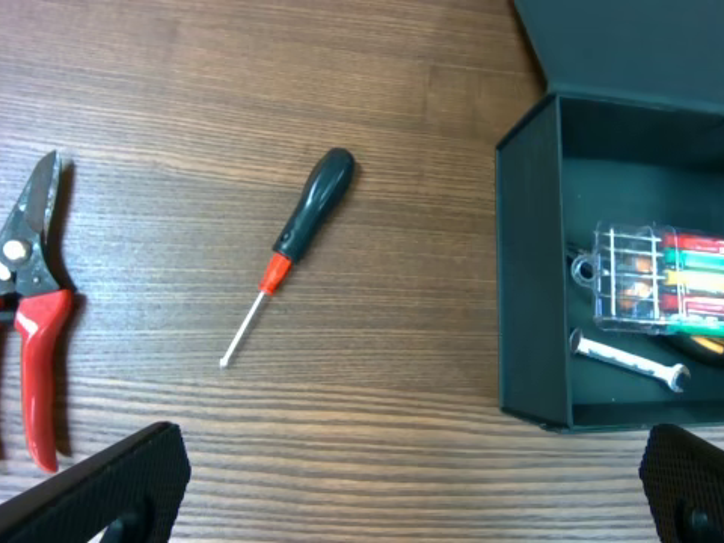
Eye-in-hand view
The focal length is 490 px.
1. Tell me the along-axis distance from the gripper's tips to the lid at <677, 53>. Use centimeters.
27.0
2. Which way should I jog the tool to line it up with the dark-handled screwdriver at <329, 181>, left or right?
left
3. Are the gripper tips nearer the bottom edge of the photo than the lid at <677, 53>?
yes
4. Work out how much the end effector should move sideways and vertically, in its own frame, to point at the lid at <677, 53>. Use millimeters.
166 to the right; 61 up
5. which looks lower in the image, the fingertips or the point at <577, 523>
the point at <577, 523>
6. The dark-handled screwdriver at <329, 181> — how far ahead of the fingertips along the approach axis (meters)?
0.215
